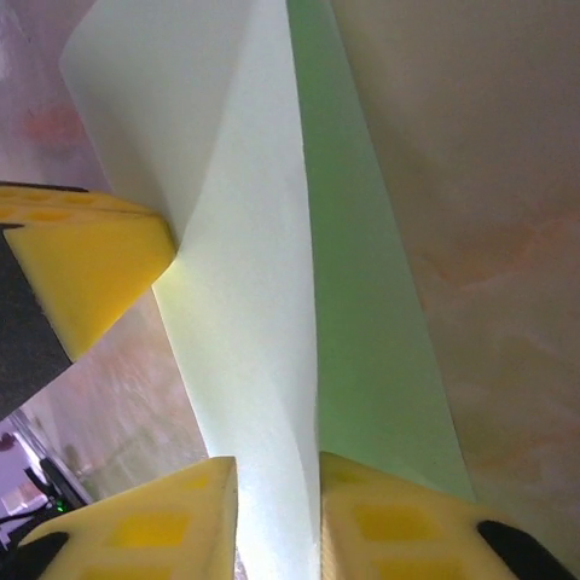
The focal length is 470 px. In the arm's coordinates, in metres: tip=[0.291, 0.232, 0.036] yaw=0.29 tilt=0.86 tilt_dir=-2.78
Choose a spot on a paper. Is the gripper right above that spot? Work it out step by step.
Paper: pixel (184, 91)
Spot straight below the gripper: (346, 419)
Offset right in the picture ≈ -0.050 m
Offset up in the picture ≈ 0.066 m
Picture right, in the arm's axes = (cos(yaw), sin(yaw)) = (cos(0.29), sin(0.29)) = (0.958, 0.286)
Picture up, in the arm's axes = (-sin(yaw), cos(yaw)) = (-0.286, 0.958)
Move = offset right × picture right + offset up × picture up = -0.050 × (0.958, 0.286) + 0.066 × (-0.286, 0.958) = (-0.067, 0.049) m
Target = tip + move = (0.291, 0.232) + (-0.067, 0.049) = (0.224, 0.281) m
Length of the move = √((-0.067)² + 0.049²) = 0.083 m
Lined up (within 0.02 m)? 0.083 ≥ 0.02, so no
